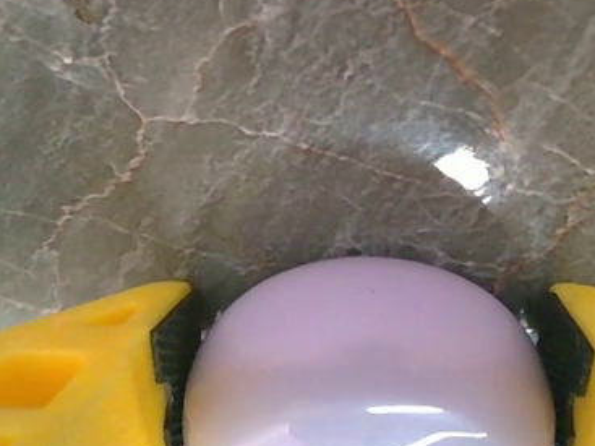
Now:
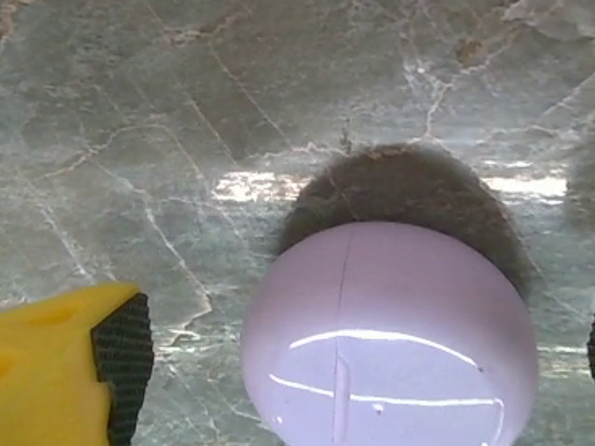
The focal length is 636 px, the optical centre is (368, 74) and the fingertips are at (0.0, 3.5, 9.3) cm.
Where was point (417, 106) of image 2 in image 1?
[105, 98]
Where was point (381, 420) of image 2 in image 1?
out of view
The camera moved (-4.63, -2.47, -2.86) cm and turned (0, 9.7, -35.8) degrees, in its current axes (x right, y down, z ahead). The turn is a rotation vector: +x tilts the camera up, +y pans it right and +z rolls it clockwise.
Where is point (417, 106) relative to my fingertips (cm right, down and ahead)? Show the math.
Same point in image 1: (105, 98)
Lens distortion: small
Corrected for the turn = (105, 98) rotated by (0, -9.7, 35.8) degrees = (15, -107)
Parallax in x = 15 - 417 = -402 px
Pixels from centre = 15 - 368 = -353 px
Depth = (focal length * move right - pixels from centre * move ahead) / parallax = (636 * (-4.63) - (-353) * (-2.86)) / (-402) = (-2944.68 - 1009.58) / (-402) = -3954.26 / (-402) = 9.8 cm
Right of the camera = (x - centre x) * depth / focal length = (417 - 368) * 9.8 / 636 = 0.8 cm
Down from the camera = (y - centre y) * depth / focal length = (106 - 74) * 9.8 / 636 = 0.5 cm
Offset = (right, down, depth) - fingertips = (0.8, 0.5, 9.8) - (0.0, 3.5, 9.3) = (0.8, -3.0, 0.5) cm
Between the fingers? no
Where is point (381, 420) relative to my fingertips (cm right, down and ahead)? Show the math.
Same point in image 1: out of view, so can't triangulate
Depth by eye: about 9.4 cm
Right of the camera = (x - centre x) * depth / focal length = (381 - 368) * 9.4 / 636 = 0.2 cm
Down from the camera = (y - centre y) * depth / focal length = (420 - 74) * 9.4 / 636 = 5.1 cm
Offset = (right, down, depth) - fingertips = (0.2, 5.1, 9.4) - (0.0, 3.5, 9.3) = (0.2, 1.6, 0.1) cm
Between the fingers? maybe
